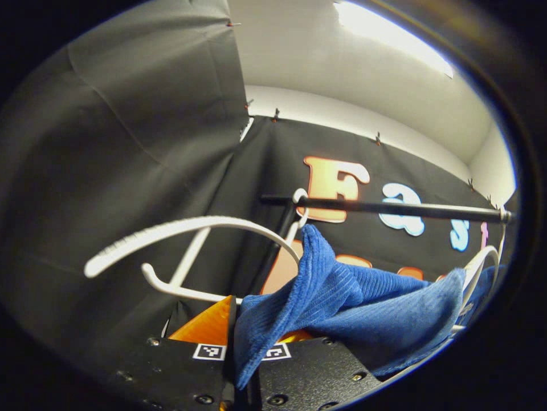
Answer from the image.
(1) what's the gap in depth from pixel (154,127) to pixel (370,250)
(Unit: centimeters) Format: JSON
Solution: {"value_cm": 17.2}
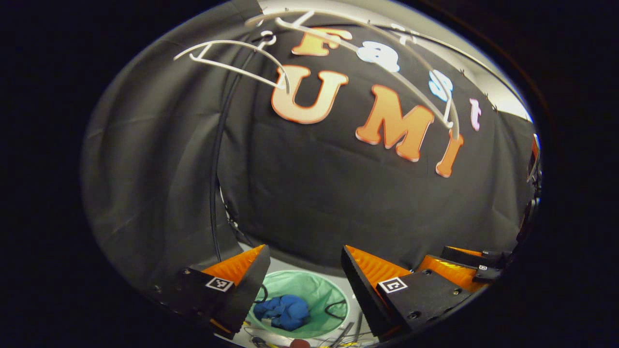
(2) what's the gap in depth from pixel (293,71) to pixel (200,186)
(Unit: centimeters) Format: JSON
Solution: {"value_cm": 12.0}
